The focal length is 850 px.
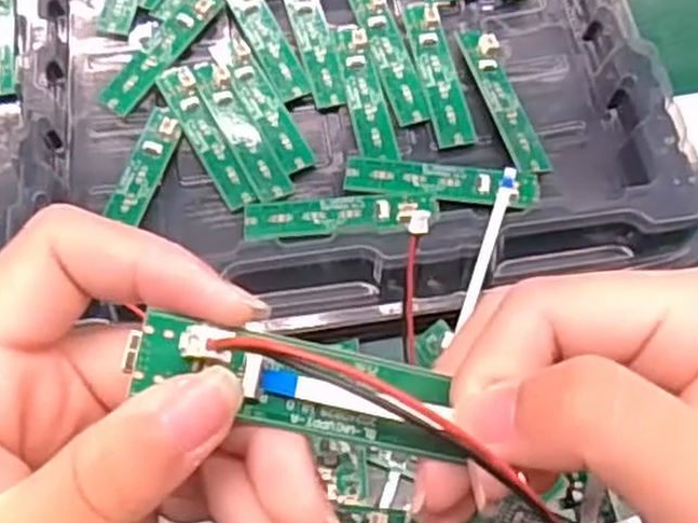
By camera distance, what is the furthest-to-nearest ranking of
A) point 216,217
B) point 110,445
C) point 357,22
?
point 357,22 → point 216,217 → point 110,445

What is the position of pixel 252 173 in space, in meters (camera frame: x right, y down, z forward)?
(-0.043, -0.040, 0.381)

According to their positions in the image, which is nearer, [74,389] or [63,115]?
[74,389]

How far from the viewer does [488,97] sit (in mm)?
396

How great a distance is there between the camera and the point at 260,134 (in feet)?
1.280

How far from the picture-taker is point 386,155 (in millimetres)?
385

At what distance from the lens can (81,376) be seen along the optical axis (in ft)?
0.557

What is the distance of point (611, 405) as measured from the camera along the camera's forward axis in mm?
145

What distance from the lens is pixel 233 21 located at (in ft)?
1.377

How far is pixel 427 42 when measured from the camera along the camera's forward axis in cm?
41.2

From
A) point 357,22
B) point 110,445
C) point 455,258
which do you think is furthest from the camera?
point 357,22

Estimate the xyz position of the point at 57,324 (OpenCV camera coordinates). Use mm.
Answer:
(-56, 12, 162)

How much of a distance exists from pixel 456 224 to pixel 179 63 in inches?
6.39

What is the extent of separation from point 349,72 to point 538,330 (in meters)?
0.265

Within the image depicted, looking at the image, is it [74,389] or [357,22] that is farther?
[357,22]

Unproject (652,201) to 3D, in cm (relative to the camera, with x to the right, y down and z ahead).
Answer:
(12.1, -2.5, 34.7)

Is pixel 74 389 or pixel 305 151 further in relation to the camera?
pixel 305 151

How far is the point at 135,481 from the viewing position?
0.149 m

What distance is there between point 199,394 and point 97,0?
33.2 centimetres

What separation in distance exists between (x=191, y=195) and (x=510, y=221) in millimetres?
143

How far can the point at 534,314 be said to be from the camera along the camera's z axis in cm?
16.7
